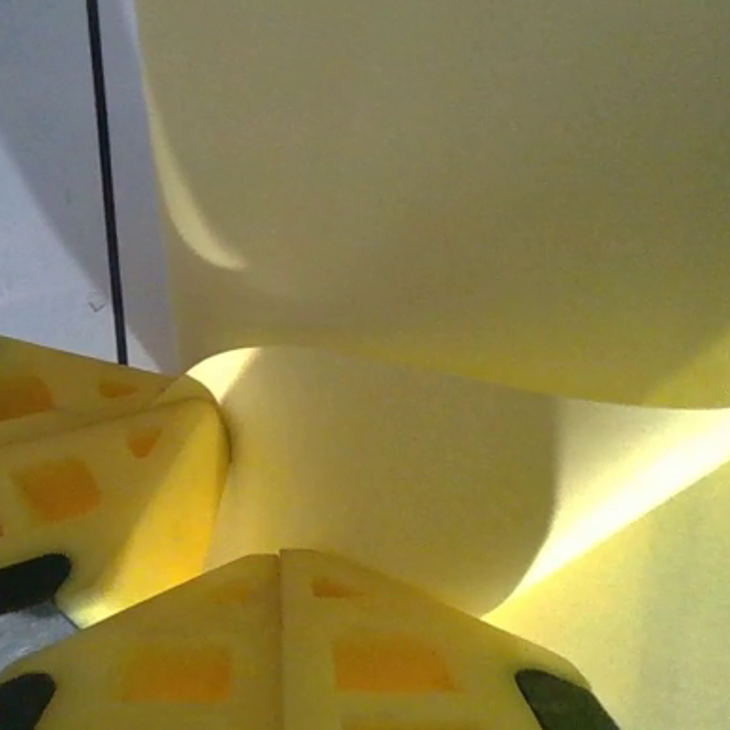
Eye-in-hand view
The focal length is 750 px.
<question>Which way and how far, horizontally and vertically, to line the fingers up with the rolled sheet at (488,125)?</question>
<answer>0.8 in right, 2.2 in up.</answer>
<question>Looking at this photo, what's the depth of the rolled sheet at (488,125)?</question>
<answer>3.0 in.</answer>
